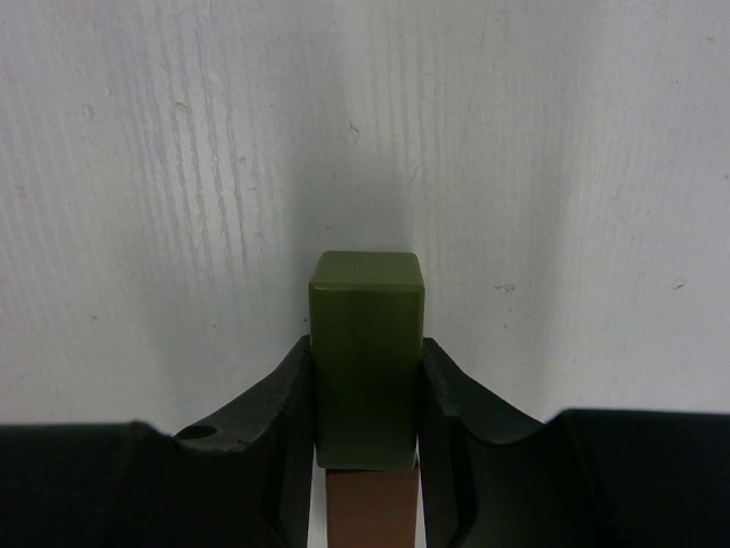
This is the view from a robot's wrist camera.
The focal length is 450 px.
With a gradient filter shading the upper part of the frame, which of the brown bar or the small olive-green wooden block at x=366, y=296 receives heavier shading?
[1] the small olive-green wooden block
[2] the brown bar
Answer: 1
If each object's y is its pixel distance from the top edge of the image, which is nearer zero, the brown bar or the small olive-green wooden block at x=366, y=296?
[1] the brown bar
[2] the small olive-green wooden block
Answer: 2
